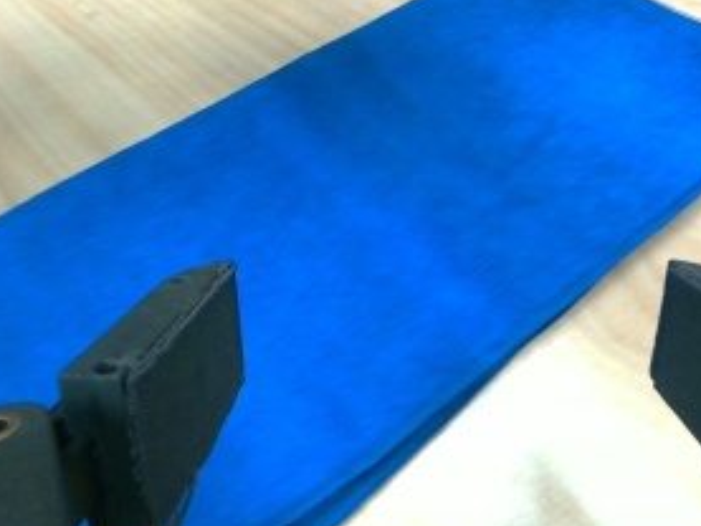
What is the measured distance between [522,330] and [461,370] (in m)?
0.022

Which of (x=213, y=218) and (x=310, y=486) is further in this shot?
(x=213, y=218)

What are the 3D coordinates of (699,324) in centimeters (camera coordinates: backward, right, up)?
(-8.0, 5.4, -1.0)

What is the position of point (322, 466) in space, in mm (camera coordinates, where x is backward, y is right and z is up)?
(-146, -7, -53)

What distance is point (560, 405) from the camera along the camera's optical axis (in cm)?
14.9

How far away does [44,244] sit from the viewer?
0.653 feet

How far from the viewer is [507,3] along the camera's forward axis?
246 millimetres

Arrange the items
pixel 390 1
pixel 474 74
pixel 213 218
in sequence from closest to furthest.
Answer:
pixel 213 218, pixel 474 74, pixel 390 1

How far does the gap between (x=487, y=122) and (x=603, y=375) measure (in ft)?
0.343

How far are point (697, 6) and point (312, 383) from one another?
0.243 m

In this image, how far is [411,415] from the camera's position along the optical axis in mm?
150

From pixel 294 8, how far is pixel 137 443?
0.250 metres

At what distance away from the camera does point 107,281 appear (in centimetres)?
18.6

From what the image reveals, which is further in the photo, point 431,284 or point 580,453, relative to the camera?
point 431,284

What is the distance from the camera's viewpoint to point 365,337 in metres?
0.163

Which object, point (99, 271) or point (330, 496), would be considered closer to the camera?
point (330, 496)

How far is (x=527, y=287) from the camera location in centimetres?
16.6

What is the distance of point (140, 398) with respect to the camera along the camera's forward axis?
6.7 centimetres

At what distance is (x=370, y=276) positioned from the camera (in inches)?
6.85

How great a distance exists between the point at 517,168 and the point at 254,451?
5.04 inches

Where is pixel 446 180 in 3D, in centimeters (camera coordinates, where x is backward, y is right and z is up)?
(-19.3, 3.4, 2.9)

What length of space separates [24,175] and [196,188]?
76mm

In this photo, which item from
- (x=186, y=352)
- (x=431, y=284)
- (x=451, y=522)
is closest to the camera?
(x=186, y=352)
